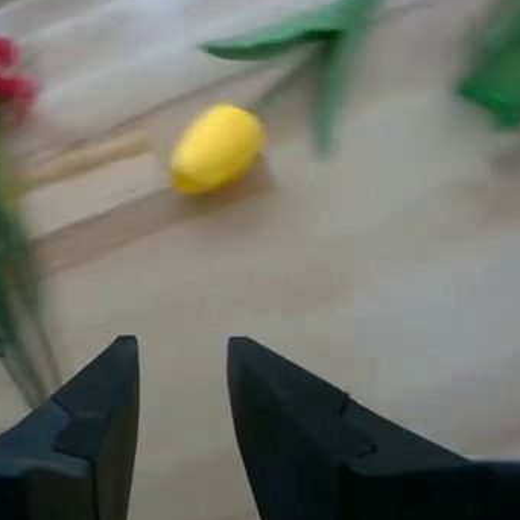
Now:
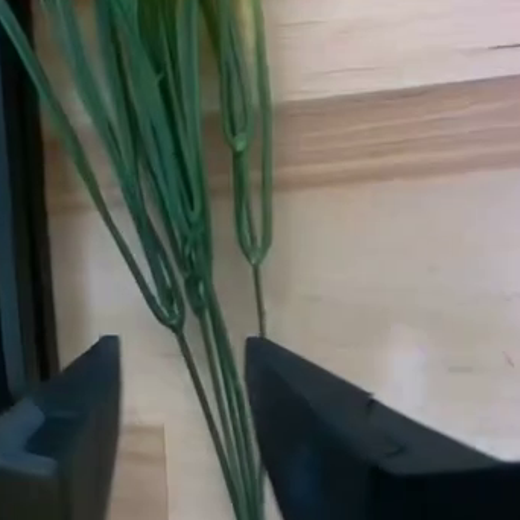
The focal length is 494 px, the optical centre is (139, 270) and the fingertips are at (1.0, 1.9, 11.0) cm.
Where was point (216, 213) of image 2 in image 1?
[12, 299]
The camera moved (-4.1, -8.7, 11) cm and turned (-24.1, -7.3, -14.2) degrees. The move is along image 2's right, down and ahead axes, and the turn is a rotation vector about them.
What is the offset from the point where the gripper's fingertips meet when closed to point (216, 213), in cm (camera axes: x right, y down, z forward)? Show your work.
Same point in image 1: (12, 299)
Lens distortion: small
Without the rotation = (12, 299) rotated by (24.1, 7.3, 14.2) degrees = (94, 60)
Disparity in y = 60 - 213 = -153 px
Pixels from centre = 60 - 270 = -210 px
Depth = (focal length * move down - pixels from centre * move ahead) / disparity = (494 * (-8.7) - (-210) * 11) / (-153) = (-4297.8 - (-2310)) / (-153) = -1987.8 / (-153) = 13.0 cm
Right of the camera = (x - centre x) * depth / focal length = (216 - 139) * 13.0 / 494 = 2.0 cm
Down from the camera = (y - centre y) * depth / focal length = (213 - 270) * 13.0 / 494 = -1.5 cm
From the fingertips = (right, down, depth) - fingertips = (2.0, -1.5, 13.0) - (1.0, 1.9, 11.0) = (1.0, -3.4, 2.0) cm
Between the fingers? no
